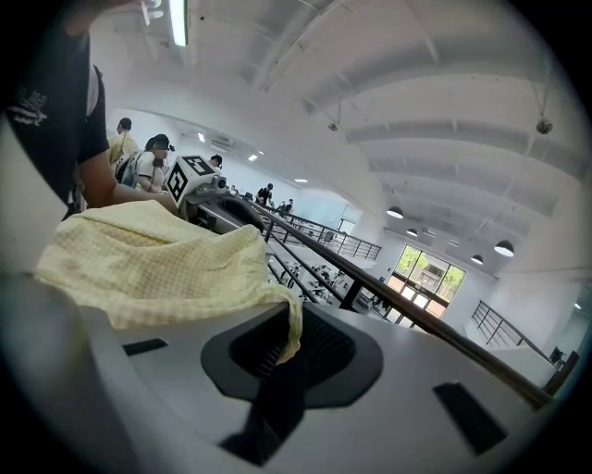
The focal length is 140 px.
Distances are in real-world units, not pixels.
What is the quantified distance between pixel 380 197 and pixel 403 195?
95.2 cm

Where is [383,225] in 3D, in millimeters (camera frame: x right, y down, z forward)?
(4274, -450, 6173)

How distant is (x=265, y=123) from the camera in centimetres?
270.4

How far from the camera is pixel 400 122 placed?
2.095 m

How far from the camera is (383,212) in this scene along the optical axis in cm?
580.9

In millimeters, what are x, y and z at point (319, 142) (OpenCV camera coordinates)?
(644, -2526, 3380)

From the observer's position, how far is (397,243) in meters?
6.193

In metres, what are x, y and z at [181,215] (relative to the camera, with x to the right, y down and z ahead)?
(-0.216, -0.037, 0.220)

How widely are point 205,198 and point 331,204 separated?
610.8cm

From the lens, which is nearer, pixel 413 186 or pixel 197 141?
pixel 413 186

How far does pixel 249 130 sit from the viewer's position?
2.673 meters

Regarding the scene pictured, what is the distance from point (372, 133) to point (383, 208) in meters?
3.727

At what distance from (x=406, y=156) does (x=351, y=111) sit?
1974 mm

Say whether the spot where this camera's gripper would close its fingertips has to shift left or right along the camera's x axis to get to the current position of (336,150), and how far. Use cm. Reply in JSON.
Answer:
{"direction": "right", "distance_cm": 118.9}

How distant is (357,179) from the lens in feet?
14.435

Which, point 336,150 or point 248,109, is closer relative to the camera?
point 248,109

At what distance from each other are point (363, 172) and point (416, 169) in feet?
5.665

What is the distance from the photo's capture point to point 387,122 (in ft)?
7.546

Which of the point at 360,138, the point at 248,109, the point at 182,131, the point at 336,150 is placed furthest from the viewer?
the point at 182,131

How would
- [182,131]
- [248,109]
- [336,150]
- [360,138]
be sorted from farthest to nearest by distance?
[182,131] > [336,150] > [360,138] > [248,109]

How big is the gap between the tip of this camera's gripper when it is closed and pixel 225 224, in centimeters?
17.5

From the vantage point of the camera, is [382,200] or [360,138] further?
[382,200]

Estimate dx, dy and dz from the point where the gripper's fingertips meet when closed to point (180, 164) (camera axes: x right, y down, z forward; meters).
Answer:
(-0.197, -0.178, 0.084)

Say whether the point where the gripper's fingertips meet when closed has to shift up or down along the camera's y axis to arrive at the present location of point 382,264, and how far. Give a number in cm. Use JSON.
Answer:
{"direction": "down", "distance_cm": 152.9}

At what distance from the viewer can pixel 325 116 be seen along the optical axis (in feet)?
9.138

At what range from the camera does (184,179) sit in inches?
7.65

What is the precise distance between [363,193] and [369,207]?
32.31 inches
